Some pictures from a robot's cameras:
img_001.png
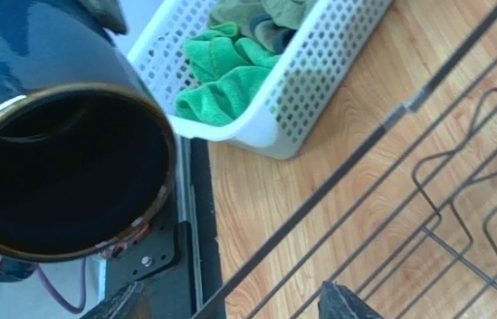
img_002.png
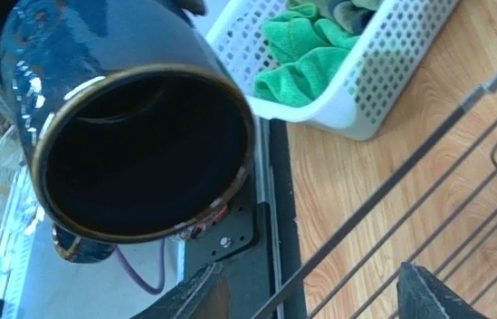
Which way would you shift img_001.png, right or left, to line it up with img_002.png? Right
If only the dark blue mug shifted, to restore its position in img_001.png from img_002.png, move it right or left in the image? Left
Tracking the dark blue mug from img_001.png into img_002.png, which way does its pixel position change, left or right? Right
